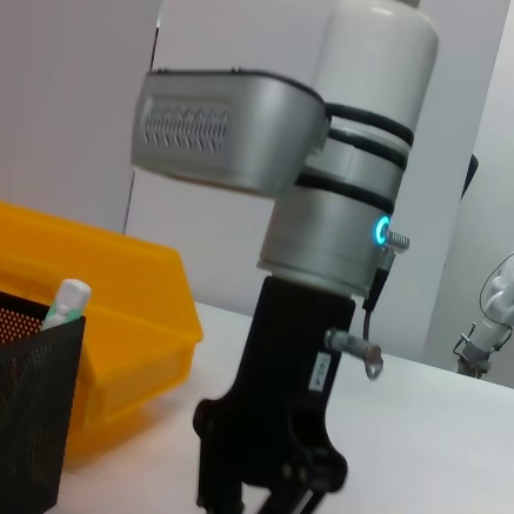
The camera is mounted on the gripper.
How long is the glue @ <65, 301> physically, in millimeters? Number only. 24
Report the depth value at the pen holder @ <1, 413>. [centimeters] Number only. 33.1
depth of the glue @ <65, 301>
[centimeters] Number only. 36.3
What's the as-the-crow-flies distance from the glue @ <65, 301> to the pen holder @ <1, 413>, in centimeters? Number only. 6.2
